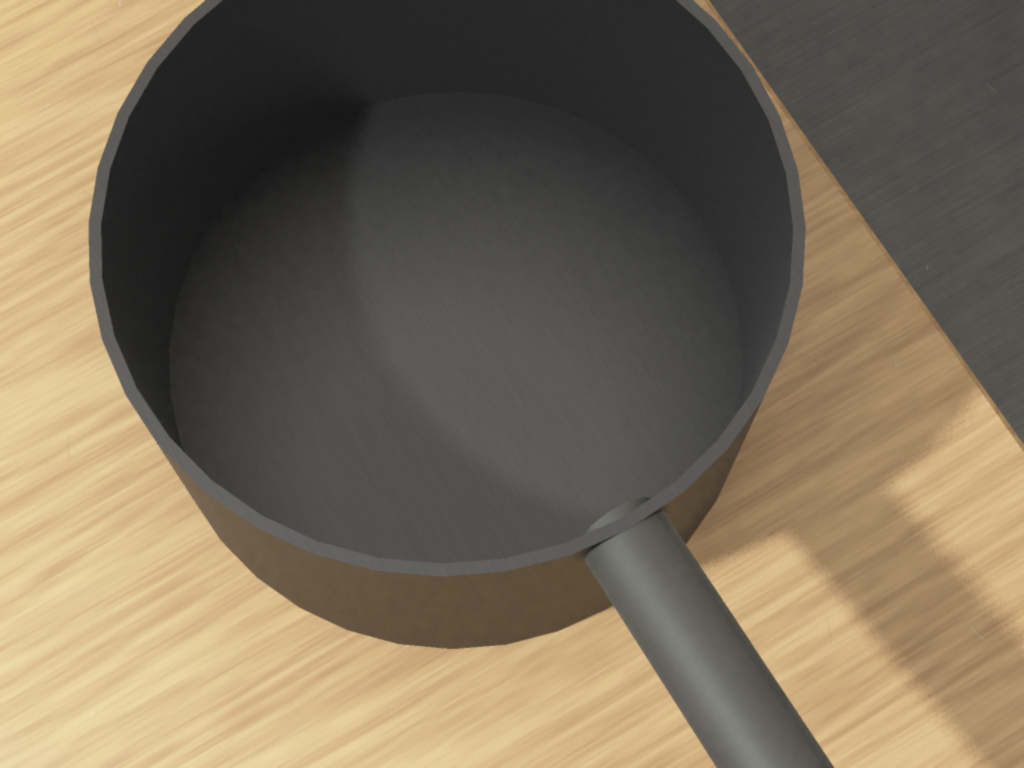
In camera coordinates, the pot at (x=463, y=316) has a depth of 60 cm.
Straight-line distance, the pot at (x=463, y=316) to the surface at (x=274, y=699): 12 cm.
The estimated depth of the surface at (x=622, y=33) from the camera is 56 cm.
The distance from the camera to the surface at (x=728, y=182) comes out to 57 cm.
